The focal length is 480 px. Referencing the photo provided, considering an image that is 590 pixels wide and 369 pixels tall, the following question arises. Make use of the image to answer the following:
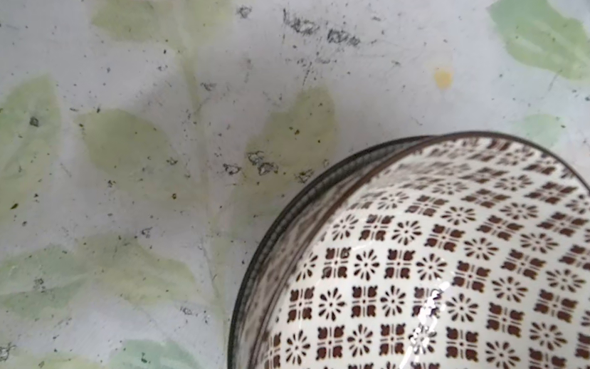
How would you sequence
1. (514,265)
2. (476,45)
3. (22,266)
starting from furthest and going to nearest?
(476,45) → (22,266) → (514,265)

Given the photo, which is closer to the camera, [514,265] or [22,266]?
[514,265]

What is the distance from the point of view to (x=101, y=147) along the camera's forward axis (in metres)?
0.173

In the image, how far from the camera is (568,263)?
142 mm

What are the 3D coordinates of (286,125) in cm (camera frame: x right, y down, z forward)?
(-0.4, -2.2, 18.6)

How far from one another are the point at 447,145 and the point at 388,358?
7.2 centimetres

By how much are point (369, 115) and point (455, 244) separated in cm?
6.3

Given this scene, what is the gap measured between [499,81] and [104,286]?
0.174 metres

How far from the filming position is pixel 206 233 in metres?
0.182

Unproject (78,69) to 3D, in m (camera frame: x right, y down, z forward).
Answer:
(-0.080, -0.039, 0.170)

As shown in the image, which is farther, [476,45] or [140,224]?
[476,45]

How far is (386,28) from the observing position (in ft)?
0.625

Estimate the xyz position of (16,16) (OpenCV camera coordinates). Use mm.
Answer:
(-100, -57, 165)

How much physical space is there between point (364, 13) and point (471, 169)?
0.088 meters

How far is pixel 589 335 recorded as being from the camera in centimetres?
14.3

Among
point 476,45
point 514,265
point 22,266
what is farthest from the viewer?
point 476,45

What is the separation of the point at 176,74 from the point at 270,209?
0.060 meters

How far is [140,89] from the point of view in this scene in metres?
0.175

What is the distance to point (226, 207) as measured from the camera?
0.601 ft

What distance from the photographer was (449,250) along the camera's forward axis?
150 mm

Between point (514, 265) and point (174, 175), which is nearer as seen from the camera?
point (514, 265)

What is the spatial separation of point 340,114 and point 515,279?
8.2cm

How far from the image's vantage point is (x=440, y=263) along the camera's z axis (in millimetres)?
151
